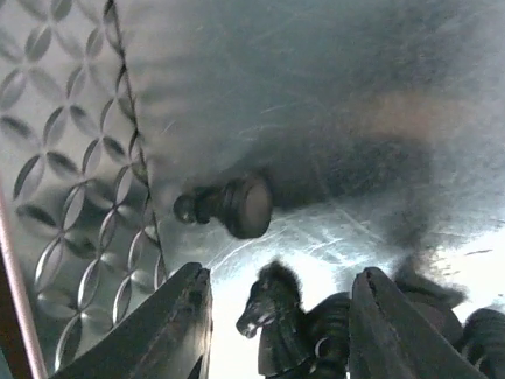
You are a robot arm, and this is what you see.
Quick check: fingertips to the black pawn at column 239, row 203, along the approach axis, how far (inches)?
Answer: 0.7 in from the fingertips.
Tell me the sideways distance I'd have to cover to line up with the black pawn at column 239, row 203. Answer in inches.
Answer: My estimate is 0.4 in to the left.
